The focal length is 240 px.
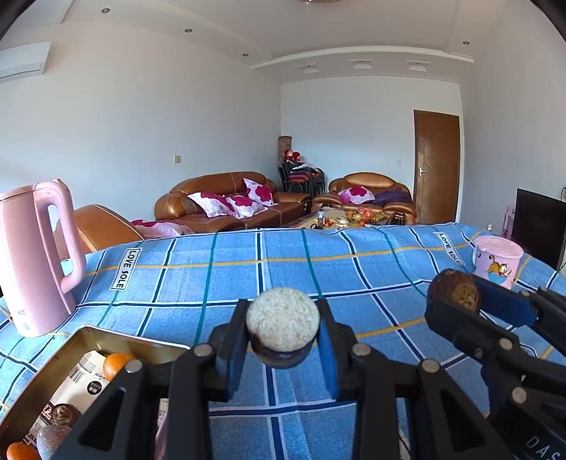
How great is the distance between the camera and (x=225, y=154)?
10.510ft

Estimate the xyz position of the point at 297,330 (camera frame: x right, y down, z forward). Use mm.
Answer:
(6, 43, 94)

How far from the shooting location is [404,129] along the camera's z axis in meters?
3.48

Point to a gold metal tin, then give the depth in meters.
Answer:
(97, 338), 0.170 meters

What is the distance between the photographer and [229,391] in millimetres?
63

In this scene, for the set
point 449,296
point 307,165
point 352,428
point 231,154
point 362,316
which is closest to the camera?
point 449,296

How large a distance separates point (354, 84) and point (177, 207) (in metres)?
3.77

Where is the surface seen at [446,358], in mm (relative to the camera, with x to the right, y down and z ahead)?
(174, 131, 173)

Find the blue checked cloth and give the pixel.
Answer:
(288, 261)

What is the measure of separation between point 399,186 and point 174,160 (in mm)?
3301

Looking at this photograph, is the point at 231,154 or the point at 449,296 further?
the point at 231,154

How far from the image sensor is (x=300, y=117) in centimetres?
425.2

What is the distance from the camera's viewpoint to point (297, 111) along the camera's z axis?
13.917ft

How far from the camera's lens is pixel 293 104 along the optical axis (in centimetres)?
423.6

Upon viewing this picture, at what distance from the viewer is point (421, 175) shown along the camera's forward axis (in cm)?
354.3

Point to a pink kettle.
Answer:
(33,253)

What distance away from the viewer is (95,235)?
2.680ft

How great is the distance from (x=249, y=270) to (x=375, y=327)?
0.20m

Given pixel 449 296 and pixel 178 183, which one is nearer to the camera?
pixel 449 296

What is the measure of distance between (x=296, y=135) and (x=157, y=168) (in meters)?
2.93
